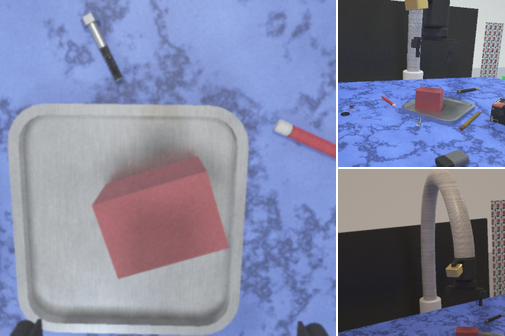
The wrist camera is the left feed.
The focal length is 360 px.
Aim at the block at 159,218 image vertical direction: Up
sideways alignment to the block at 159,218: Left 0.4 centimetres
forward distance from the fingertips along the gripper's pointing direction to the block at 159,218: 7.4 centimetres
